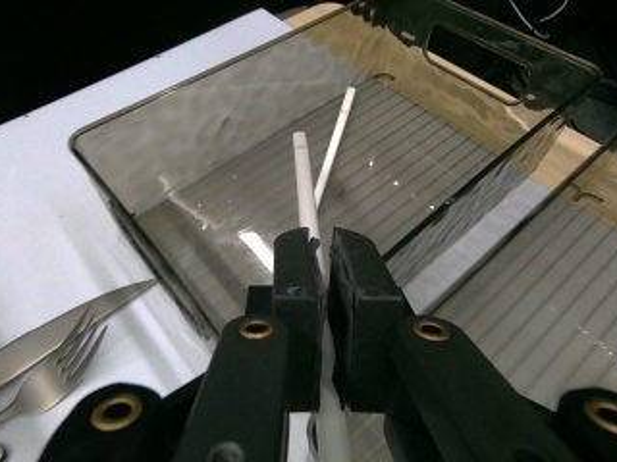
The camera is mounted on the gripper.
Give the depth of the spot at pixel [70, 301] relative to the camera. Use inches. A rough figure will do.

9

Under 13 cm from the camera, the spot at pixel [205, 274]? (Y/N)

N

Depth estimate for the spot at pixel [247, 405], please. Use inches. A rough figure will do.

2

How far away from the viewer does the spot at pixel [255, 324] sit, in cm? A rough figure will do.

7

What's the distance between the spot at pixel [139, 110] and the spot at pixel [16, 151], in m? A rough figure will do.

0.15

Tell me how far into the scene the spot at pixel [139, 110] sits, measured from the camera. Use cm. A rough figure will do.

23

